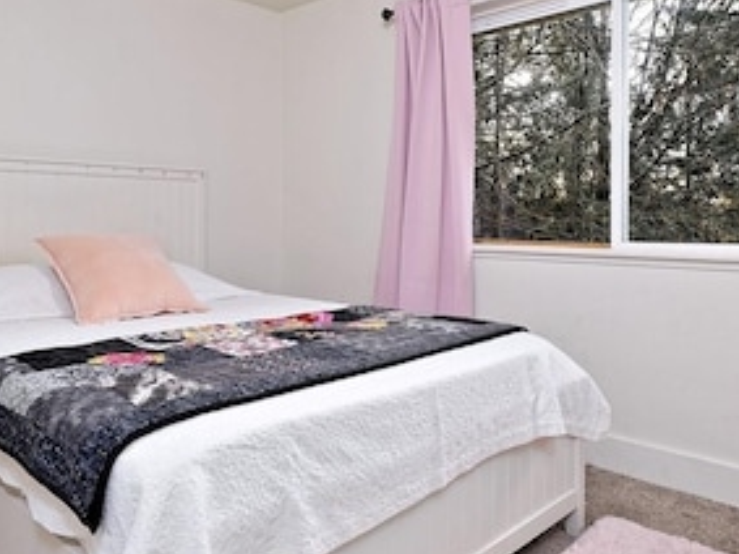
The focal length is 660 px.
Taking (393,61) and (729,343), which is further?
(393,61)

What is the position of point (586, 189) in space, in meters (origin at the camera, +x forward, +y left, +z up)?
(3.06, -0.93, 0.41)

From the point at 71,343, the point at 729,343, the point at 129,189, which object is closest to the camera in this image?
the point at 71,343

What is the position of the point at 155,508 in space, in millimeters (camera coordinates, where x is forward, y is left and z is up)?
(1123, 374, -390)

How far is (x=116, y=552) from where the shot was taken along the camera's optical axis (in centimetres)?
115

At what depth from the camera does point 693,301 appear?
8.94ft

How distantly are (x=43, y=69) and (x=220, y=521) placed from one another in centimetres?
255

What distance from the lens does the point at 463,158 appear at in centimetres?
314

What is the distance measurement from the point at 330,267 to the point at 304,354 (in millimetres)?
2069

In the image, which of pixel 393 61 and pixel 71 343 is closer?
pixel 71 343

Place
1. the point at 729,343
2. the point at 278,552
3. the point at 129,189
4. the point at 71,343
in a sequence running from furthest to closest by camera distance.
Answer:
the point at 129,189 > the point at 729,343 > the point at 71,343 > the point at 278,552

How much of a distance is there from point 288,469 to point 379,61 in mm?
2696

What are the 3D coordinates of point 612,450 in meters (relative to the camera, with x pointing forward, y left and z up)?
(2.97, -0.96, -0.70)

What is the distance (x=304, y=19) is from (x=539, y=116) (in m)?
1.61

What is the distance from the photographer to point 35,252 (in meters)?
2.85

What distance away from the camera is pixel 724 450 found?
2705 mm

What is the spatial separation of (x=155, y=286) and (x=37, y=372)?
0.99 m

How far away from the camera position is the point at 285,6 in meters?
3.92

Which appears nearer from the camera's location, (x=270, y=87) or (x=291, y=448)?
(x=291, y=448)

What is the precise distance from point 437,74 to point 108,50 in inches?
65.3

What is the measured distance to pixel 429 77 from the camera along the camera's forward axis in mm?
3200

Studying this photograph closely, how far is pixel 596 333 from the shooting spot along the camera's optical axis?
2.96 metres

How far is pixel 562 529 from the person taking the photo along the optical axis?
2407 mm
